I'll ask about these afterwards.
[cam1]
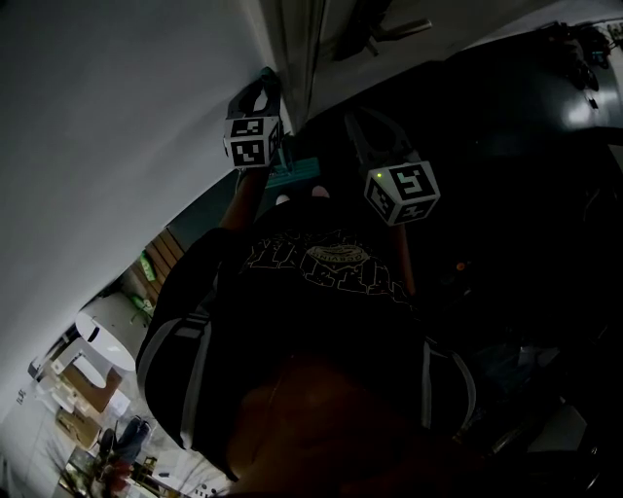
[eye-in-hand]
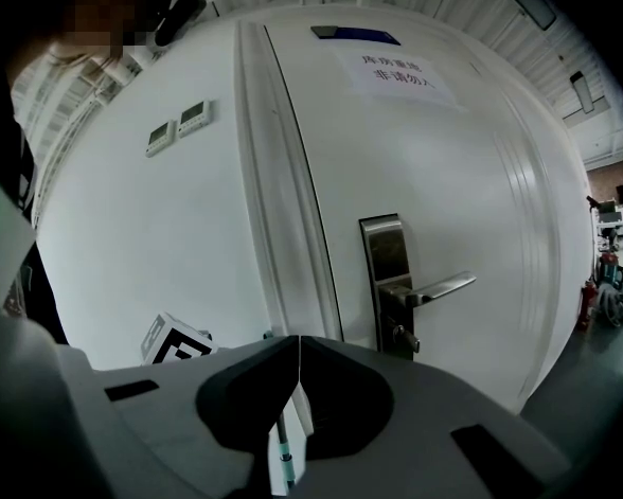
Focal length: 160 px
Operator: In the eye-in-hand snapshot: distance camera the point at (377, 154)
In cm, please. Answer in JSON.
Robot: {"result_cm": 26.1}
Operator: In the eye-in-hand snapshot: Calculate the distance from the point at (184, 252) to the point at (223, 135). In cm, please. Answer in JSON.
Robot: {"result_cm": 25.4}
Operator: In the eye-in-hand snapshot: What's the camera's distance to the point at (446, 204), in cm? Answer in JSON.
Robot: {"result_cm": 25.8}
